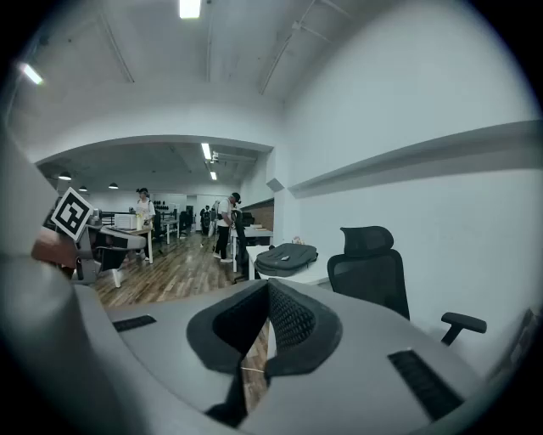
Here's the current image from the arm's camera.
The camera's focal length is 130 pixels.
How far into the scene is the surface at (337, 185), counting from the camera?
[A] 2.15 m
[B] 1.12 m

B

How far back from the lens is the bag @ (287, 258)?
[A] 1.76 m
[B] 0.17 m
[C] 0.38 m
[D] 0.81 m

D

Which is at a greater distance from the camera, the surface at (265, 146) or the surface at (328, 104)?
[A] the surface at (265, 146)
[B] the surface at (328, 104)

A

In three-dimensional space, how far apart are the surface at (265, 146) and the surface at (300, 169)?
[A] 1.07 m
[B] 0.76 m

B

